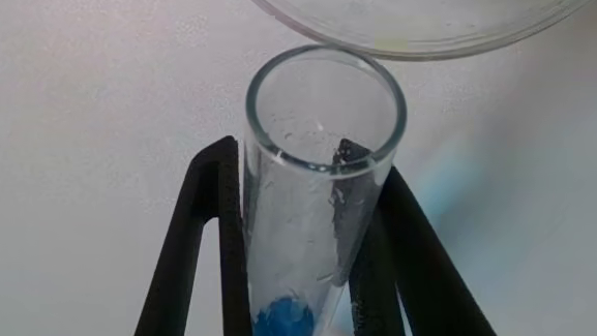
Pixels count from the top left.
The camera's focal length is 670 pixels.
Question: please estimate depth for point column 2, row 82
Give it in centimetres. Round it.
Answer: 23 centimetres

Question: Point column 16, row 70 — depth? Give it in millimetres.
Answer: 227 millimetres

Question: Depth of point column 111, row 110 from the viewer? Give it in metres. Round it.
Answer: 0.22 metres

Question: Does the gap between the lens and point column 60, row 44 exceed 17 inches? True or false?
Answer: false

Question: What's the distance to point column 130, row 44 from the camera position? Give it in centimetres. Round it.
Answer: 20 centimetres

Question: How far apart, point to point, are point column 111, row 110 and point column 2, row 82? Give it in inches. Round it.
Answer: 2 inches

